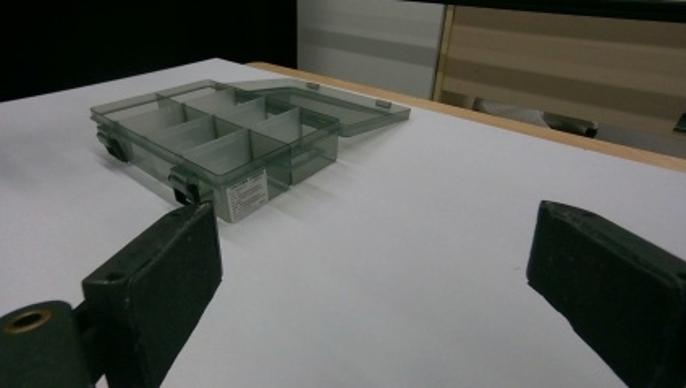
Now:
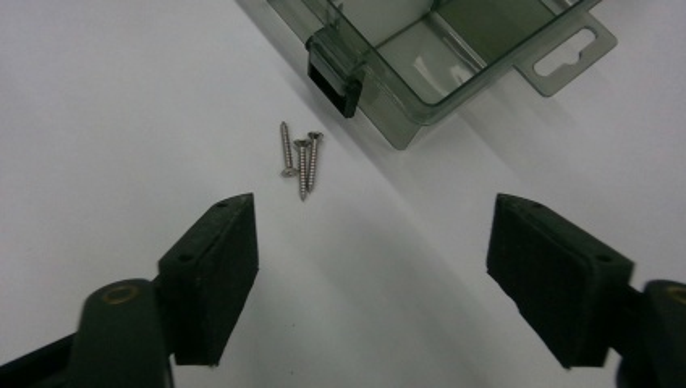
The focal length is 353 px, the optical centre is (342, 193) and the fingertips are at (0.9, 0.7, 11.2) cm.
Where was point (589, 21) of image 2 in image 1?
[312, 145]
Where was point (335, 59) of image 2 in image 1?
[181, 177]
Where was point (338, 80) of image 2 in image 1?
[183, 186]
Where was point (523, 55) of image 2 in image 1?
[270, 157]
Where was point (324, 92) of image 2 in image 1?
[181, 202]
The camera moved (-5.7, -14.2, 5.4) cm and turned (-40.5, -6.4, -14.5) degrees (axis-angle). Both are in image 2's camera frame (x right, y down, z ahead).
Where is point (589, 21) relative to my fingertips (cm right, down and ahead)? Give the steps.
Match in image 1: (312, 145)
Lens distortion: small
Without the rotation = (312, 145) rotated by (40.5, 6.4, 14.5) degrees = (411, -203)
Parallax in y = -203 - 21 = -224 px
Pixels from centre = -203 - 193 = -396 px
Depth = (focal length × move down - pixels from centre × move ahead) / parallax = (353 × (-14.2) - (-396) × 5.4) / (-224) = (-5012.6 - (-2138.4)) / (-224) = -2874.2 / (-224) = 12.8 cm
Right of the camera ≈ 9.1 cm
Down from the camera ≈ -6.3 cm
From the fingertips = (right, down, depth) - fingertips = (9.1, -6.3, 12.8) - (0.9, 0.7, 11.2) = (8.2, -7.0, 1.6) cm
Would closing now pinch that exact spot? no
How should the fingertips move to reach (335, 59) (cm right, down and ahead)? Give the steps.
Match in image 1: (181, 177)
Lens distortion: small
Without the rotation = (181, 177) rotated by (40.5, 6.4, 14.5) degrees = (224, -183)
Parallax in y = -183 - 59 = -242 px
Pixels from centre = -183 - 193 = -376 px
Depth = (focal length × move down - pixels from centre × move ahead) / parallax = (353 × (-14.2) - (-376) × 5.4) / (-242) = (-5012.6 - (-2030.4)) / (-242) = -2982.2 / (-242) = 12.3 cm
Right of the camera = (x - centre x) × depth / focal length = (335 - 342) × 12.3 / 353 = -0.2 cm
Down from the camera = (y - centre y) × depth / focal length = (59 - 193) × 12.3 / 353 = -4.7 cm
From the fingertips = (right, down, depth) - fingertips = (-0.2, -4.7, 12.3) - (0.9, 0.7, 11.2) = (-1.1, -5.4, 1.1) cm
Would closing now pinch that exact spot? no
